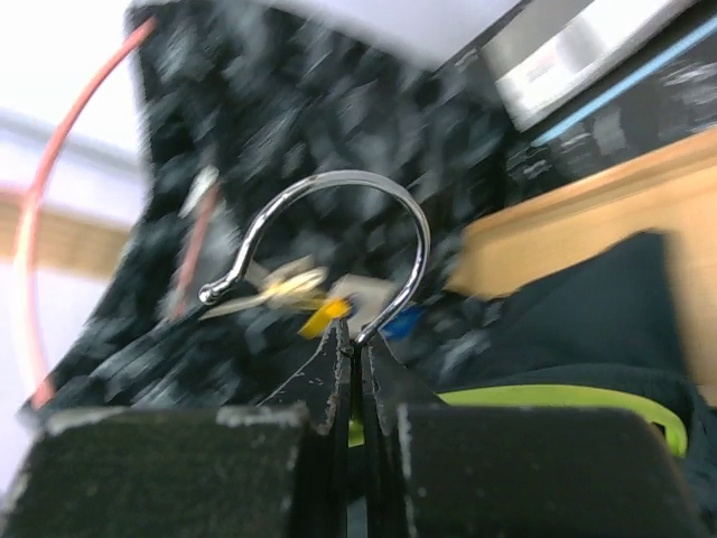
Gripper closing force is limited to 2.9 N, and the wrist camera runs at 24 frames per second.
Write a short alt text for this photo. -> A shiny metal hook held upright between dark gripper fingers, with a blurry, cluttered background.
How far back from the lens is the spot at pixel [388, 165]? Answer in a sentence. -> It's roughly 41.2 cm from the lens.
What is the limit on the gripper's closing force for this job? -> The gripper's closing force is limited to 2.9 N.
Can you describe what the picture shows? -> A gripper with dark fingers holds a curved silver hook in front of crumpled black material, a red curved object at the left, some small yellow, white and blue items, and a bright green curved shape.
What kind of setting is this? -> A cluttered indoor space
